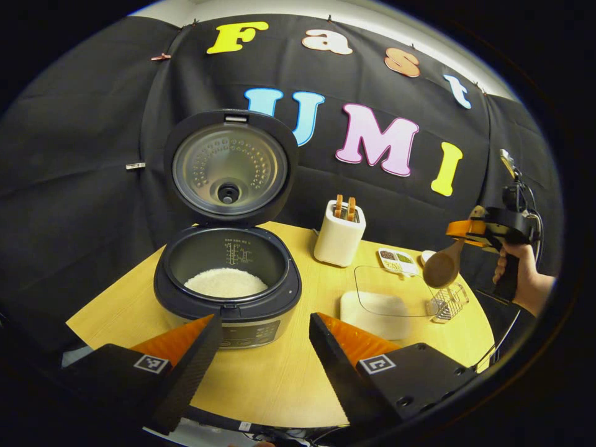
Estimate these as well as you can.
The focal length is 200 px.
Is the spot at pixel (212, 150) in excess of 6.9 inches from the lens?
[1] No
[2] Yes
2
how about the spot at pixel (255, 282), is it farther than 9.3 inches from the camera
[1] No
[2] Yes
2
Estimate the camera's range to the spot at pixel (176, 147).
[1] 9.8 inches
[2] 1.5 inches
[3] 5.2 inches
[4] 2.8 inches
1
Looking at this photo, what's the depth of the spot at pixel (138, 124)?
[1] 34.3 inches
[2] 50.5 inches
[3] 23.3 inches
3
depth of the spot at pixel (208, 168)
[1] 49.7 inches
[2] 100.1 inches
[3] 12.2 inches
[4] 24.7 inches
3
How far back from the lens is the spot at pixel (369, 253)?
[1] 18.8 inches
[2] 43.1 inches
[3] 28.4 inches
3
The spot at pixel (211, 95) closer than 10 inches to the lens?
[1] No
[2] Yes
1
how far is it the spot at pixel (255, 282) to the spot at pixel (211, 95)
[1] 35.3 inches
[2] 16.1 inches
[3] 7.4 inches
1
